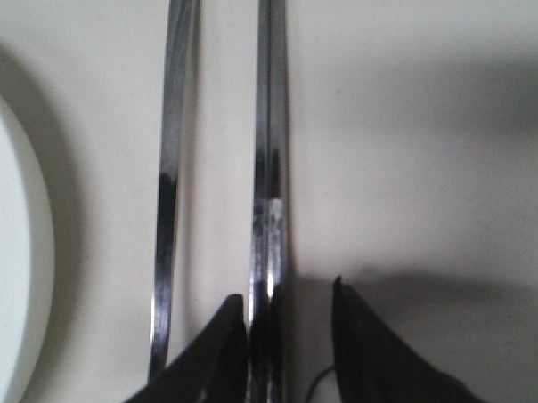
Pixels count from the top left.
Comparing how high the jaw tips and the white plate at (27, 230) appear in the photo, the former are lower.
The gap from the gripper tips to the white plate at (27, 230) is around 9.1 centimeters.
